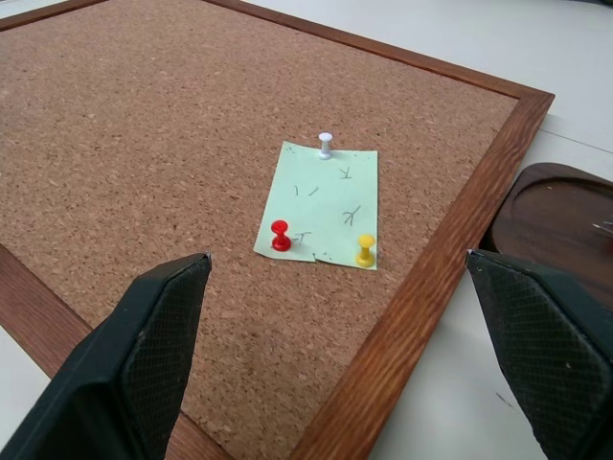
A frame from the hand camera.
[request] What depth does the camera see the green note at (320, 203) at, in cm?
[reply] 17.4
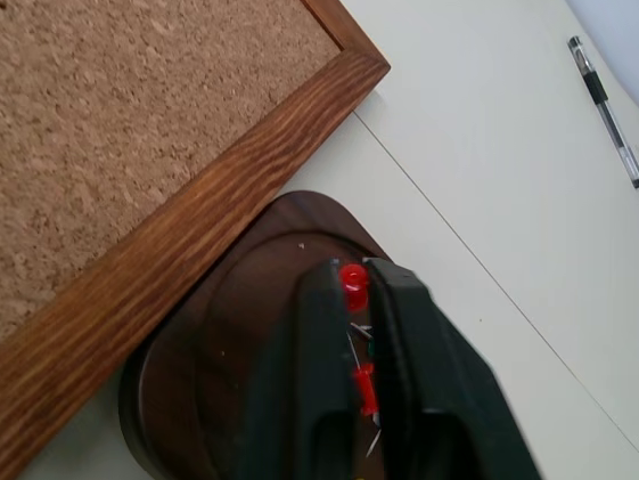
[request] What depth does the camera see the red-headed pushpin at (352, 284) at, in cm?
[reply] 9.6
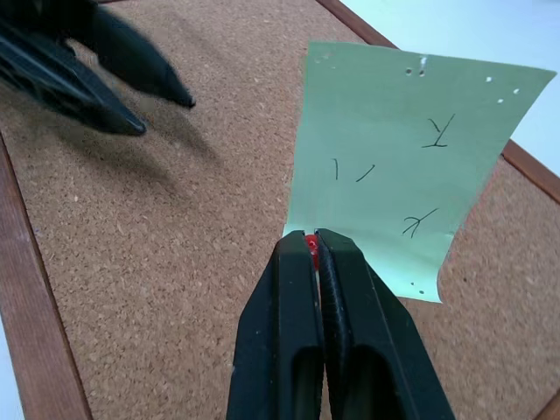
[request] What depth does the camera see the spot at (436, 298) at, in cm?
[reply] 16.0
